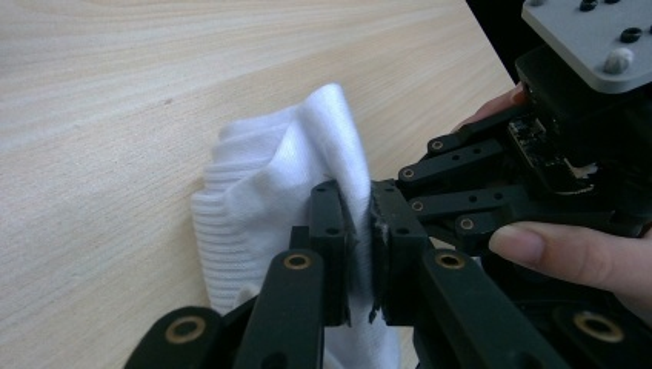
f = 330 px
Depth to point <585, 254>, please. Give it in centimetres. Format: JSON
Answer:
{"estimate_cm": 11.7}
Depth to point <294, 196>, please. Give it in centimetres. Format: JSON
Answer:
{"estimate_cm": 10.9}
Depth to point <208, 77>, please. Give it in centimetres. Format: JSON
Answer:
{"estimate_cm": 17.0}
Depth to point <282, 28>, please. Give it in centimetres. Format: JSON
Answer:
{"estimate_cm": 21.2}
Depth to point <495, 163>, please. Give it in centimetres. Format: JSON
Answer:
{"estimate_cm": 15.7}
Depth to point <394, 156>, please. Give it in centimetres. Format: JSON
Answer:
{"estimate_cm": 23.7}
